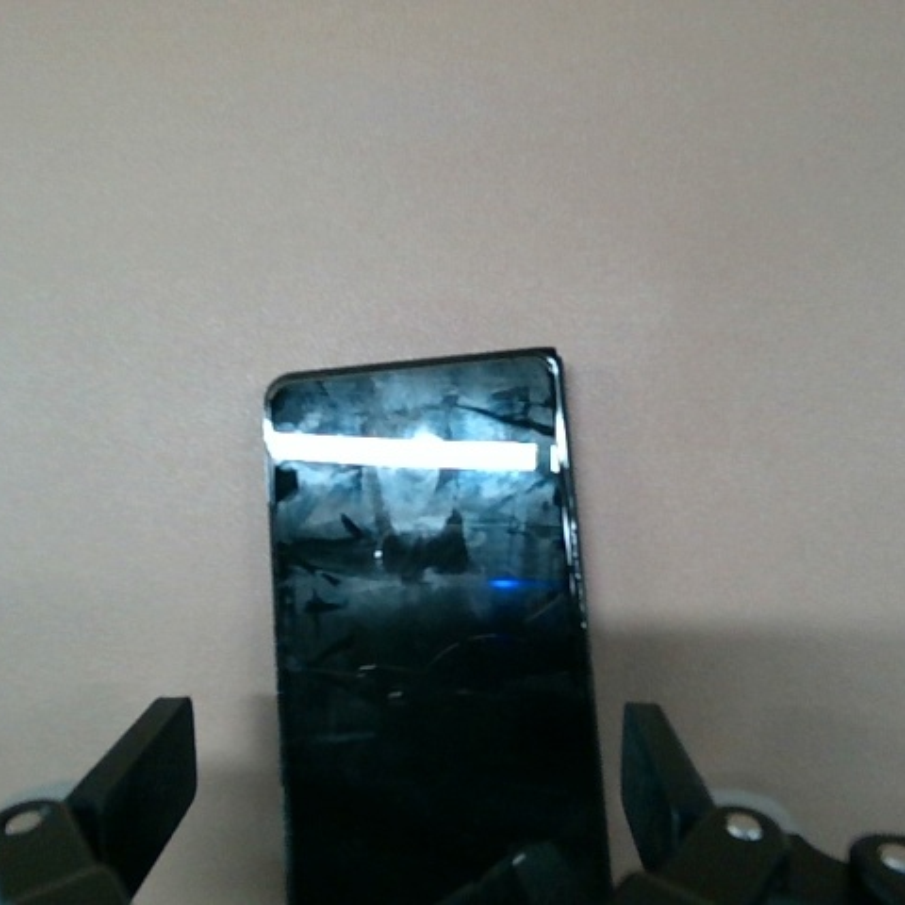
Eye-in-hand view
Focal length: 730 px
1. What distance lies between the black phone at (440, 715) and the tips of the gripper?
The black phone at (440, 715) is 0.2 inches away.
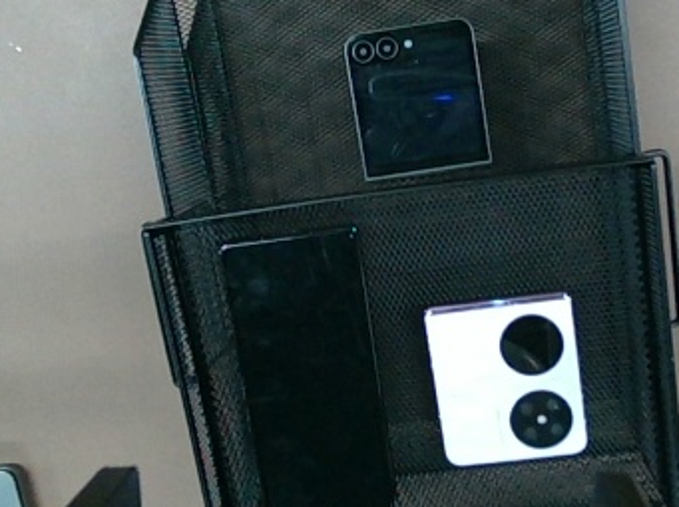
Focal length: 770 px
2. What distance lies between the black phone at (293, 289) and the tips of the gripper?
The black phone at (293, 289) is 9.6 inches away.
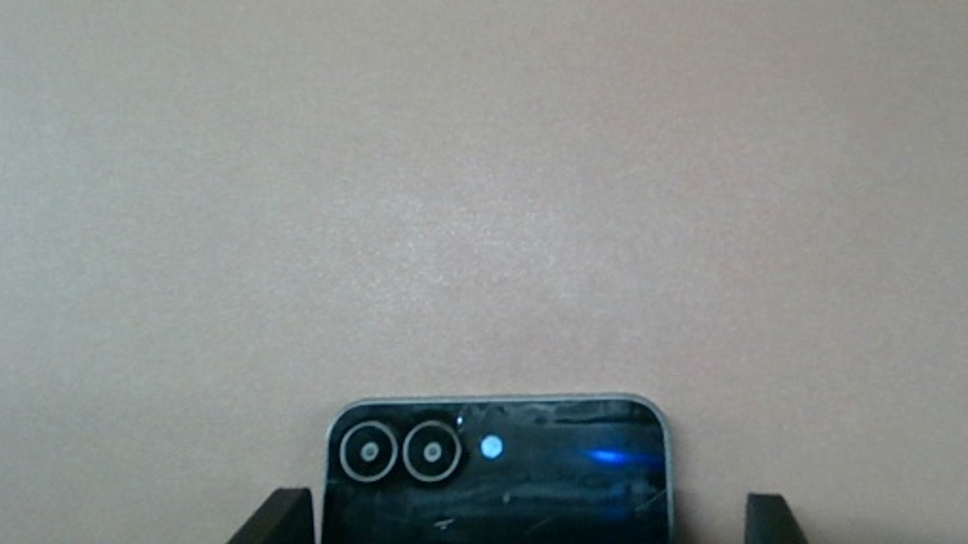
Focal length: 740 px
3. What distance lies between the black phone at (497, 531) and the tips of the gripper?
The black phone at (497, 531) is 0.6 inches away.
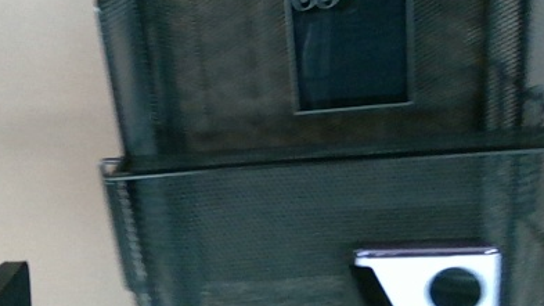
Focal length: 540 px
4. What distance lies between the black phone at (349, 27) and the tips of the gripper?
The black phone at (349, 27) is 7.7 inches away.
